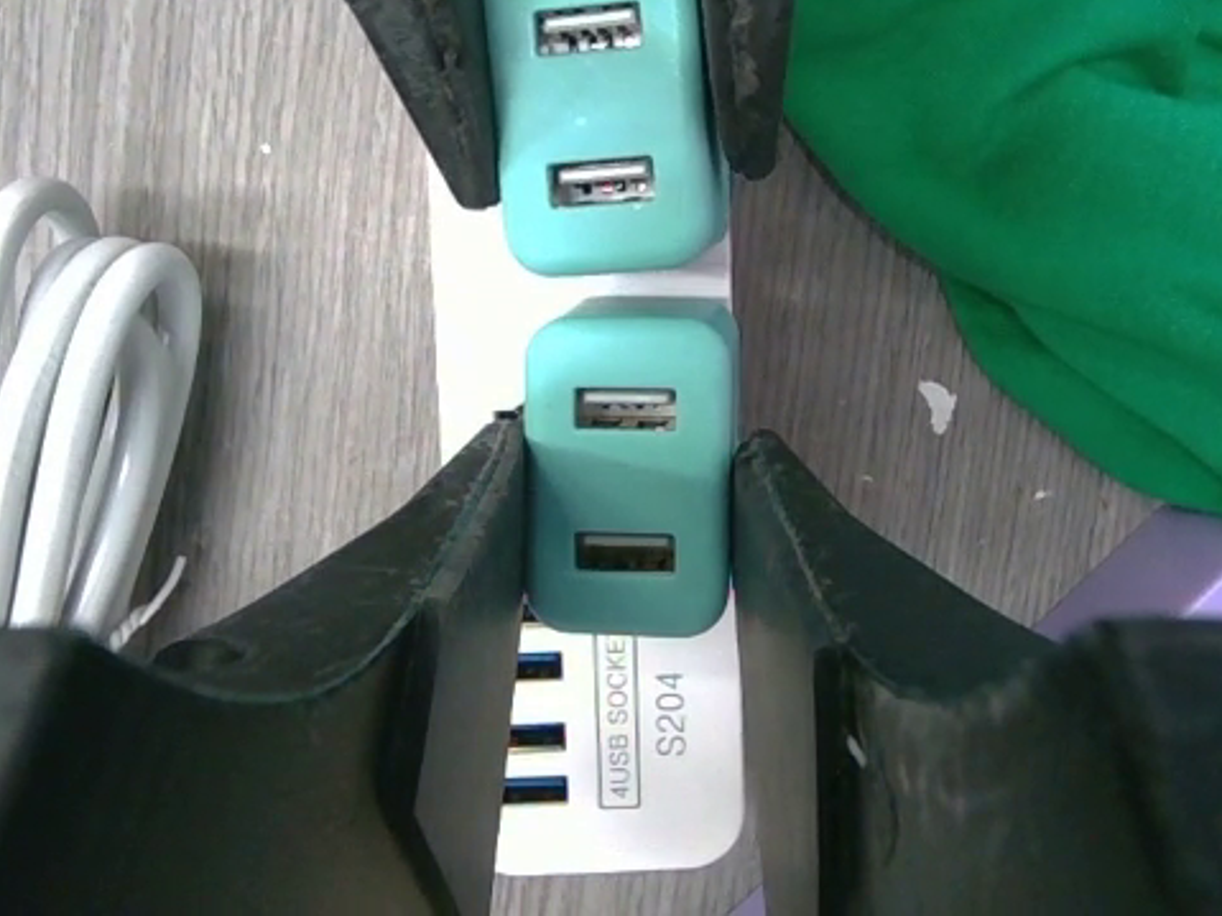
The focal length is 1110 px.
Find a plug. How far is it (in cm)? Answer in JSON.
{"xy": [611, 156], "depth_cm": 12.8}
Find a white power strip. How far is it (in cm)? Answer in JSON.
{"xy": [641, 812], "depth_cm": 18.3}
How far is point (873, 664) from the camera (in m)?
0.068
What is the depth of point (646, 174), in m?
0.129
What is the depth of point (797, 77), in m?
0.191
